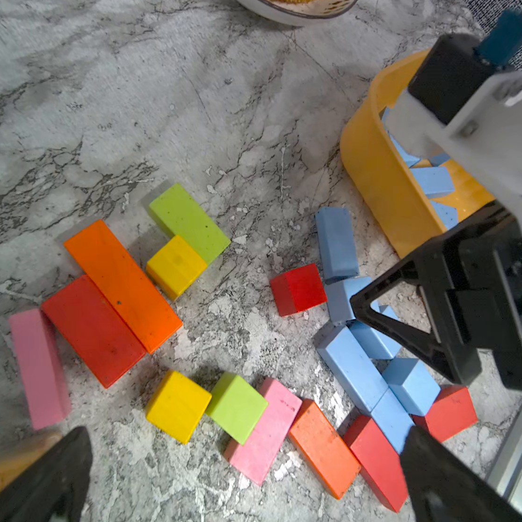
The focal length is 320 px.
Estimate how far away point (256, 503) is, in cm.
21.6
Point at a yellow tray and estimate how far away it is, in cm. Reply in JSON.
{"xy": [405, 215], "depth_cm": 27.3}
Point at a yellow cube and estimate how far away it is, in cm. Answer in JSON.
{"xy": [180, 401], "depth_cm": 18.7}
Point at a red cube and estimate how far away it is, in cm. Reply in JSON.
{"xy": [298, 289], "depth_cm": 23.0}
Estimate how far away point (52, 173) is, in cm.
21.9
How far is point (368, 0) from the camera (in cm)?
38.3
